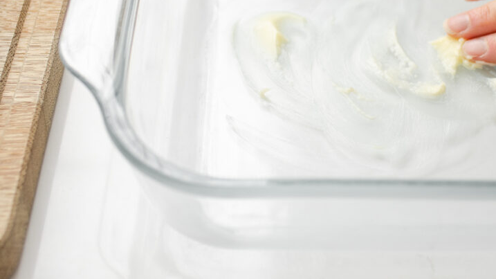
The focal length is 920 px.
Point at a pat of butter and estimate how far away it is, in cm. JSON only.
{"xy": [452, 54], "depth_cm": 46.1}
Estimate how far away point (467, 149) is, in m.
0.429
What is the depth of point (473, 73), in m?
0.458
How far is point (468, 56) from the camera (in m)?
0.457
